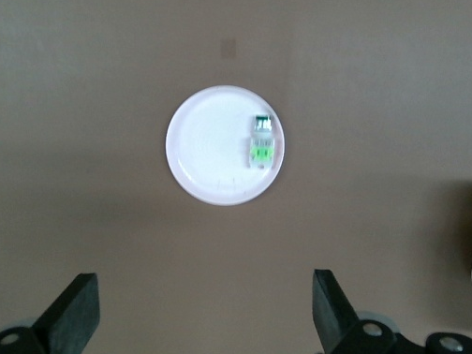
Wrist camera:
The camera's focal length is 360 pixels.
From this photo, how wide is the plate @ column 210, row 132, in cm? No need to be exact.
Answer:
about 19 cm
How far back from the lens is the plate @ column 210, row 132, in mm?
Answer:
about 578 mm
